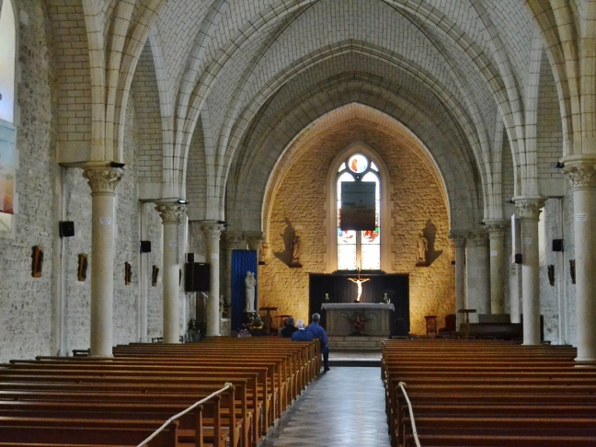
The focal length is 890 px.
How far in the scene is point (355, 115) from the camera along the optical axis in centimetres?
3630

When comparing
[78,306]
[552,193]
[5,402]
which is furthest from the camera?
[552,193]

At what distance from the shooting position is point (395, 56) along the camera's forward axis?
92.2 ft

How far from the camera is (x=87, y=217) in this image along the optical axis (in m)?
19.1

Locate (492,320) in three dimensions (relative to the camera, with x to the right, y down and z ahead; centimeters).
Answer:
(570, 284, 2612)

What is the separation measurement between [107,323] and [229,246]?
17125mm

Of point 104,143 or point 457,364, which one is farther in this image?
point 104,143

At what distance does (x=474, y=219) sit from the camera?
31873mm

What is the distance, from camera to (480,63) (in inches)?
884

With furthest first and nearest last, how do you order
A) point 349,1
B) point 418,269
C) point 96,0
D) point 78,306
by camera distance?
point 418,269, point 349,1, point 78,306, point 96,0

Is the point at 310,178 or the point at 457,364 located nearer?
the point at 457,364

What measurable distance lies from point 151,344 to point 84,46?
6581 millimetres

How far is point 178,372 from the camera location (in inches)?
429

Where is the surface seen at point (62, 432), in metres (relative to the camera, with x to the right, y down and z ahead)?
(-1.66, 1.47, 6.25)

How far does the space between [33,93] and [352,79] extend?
17416 mm

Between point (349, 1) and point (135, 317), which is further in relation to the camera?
point (349, 1)

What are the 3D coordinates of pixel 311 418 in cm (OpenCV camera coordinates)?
(20, 298, 1364)

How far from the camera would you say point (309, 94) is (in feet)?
106

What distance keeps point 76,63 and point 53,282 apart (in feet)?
13.8

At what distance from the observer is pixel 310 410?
48.0ft

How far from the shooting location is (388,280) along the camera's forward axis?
3754 cm

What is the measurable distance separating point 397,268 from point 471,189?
23.4 ft

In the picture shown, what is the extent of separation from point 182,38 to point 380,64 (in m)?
11.9
